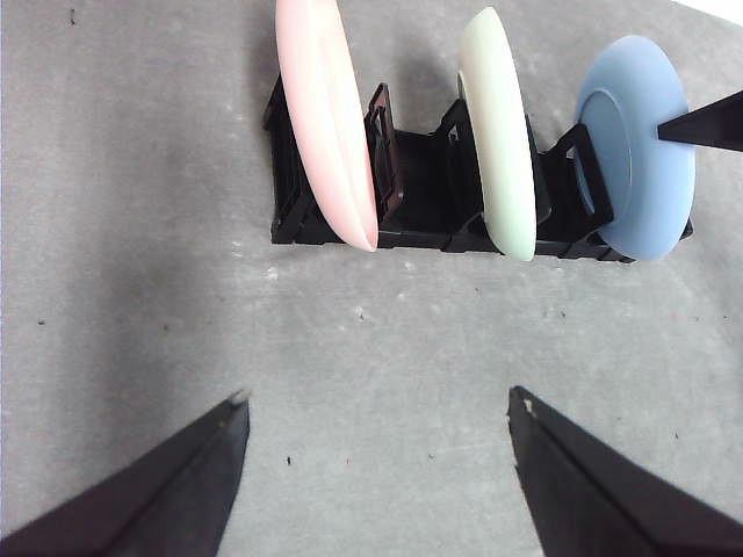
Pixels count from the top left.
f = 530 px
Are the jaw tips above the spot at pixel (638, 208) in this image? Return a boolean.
false

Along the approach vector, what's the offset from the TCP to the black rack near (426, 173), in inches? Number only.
15.3

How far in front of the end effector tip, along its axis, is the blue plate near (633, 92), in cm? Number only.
32.9

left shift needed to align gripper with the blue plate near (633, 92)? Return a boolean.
false

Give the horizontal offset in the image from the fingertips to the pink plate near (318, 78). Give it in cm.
left by 3.4

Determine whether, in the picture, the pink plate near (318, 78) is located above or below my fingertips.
above

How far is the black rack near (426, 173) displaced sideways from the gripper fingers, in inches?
right by 1.7

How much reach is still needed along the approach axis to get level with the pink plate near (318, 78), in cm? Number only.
19.4

